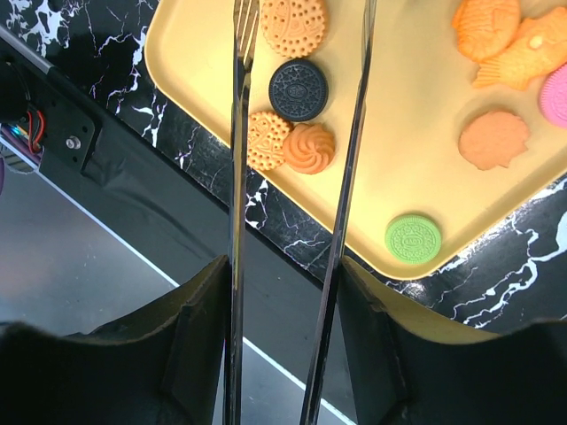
Please determine how far apart pixel <157, 186> and pixel <138, 324> are. I need it in centimetres.
distance from pixel <157, 186> to pixel <138, 324> is roughly 30.1cm
What distance is pixel <129, 238> from the camera at (centimetres)?
The distance from the camera to pixel <129, 238> comes out to 39.6cm.
does pixel <157, 186> sit closer to the lens than pixel <550, 42> does
Yes or no?
No
Which is at a greater distance from the camera, pixel <126, 236> or pixel <167, 345>?
Looking at pixel <126, 236> and pixel <167, 345>, the one further back is pixel <126, 236>.
What's the depth of pixel <454, 281> in this frame (centimetres)?
From the viewpoint of this photo, pixel <454, 281> is 30.1cm away.
From the camera's point of view, is pixel <138, 324> more than 4cm away? Yes or no?
Yes
